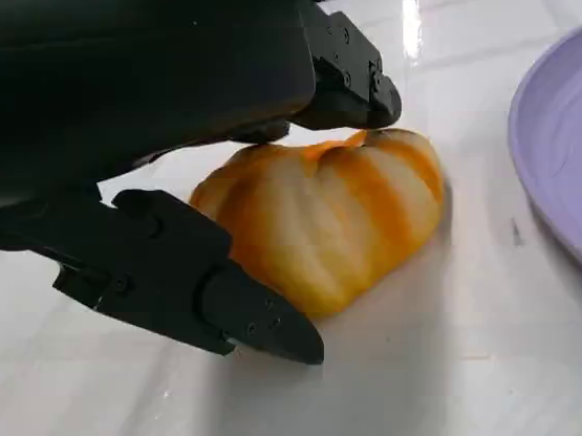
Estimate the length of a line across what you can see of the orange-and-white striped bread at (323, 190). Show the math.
True span ~ 5.7 cm
Endpoints: (289, 146), (388, 273)
Span in the image = sqrt((388 - 289)**2 + (273 - 146)**2) = 161 px
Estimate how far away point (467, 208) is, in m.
0.17
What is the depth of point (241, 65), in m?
0.07
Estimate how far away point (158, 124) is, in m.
0.06
